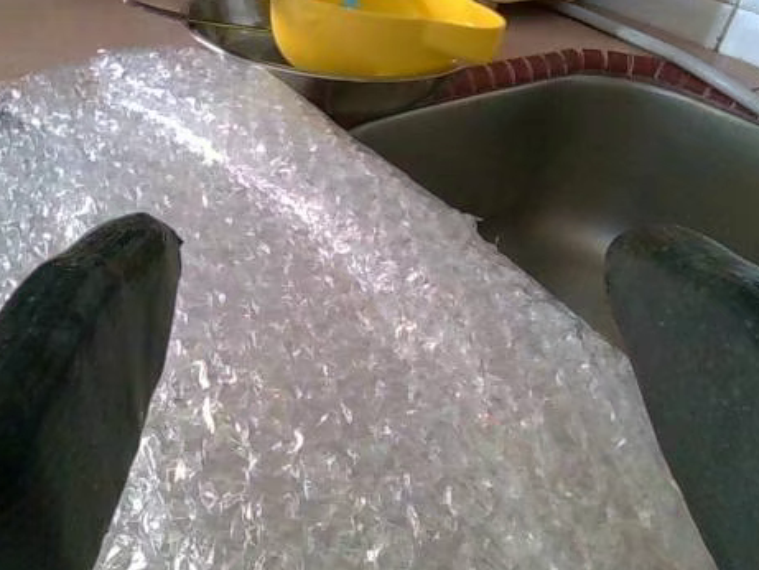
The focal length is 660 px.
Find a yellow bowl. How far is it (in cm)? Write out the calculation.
Location: (417, 25)
Endpoints: (271, 6), (499, 39)
Span in pixels = √((499 − 271)² + (39 − 6)²) = 230 px
Actual span ≈ 11.5 cm
Depth = focal length × actual span / span in pixels = 660 × 11.5 / 230 = 33.0 cm
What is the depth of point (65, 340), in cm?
6.6
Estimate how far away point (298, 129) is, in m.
0.270
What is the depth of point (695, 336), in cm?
7.9
